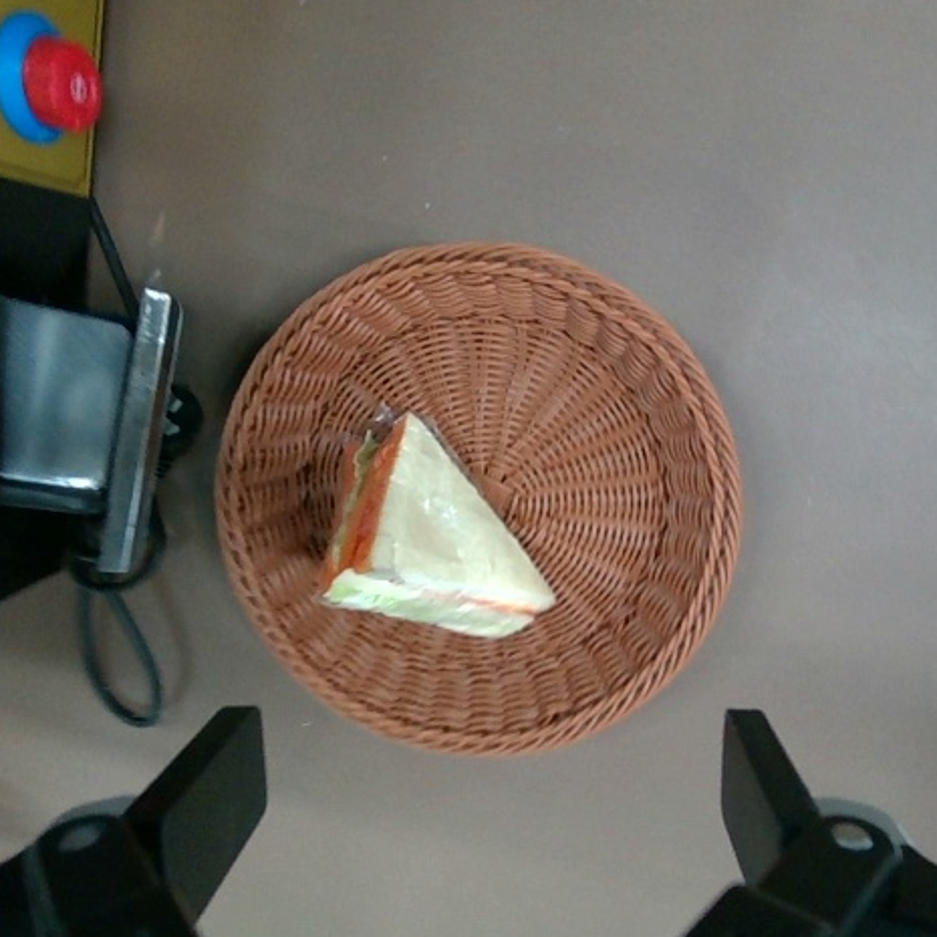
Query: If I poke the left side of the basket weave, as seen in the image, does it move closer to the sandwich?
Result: no
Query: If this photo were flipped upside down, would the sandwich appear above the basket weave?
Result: yes
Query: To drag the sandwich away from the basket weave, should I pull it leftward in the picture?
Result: yes
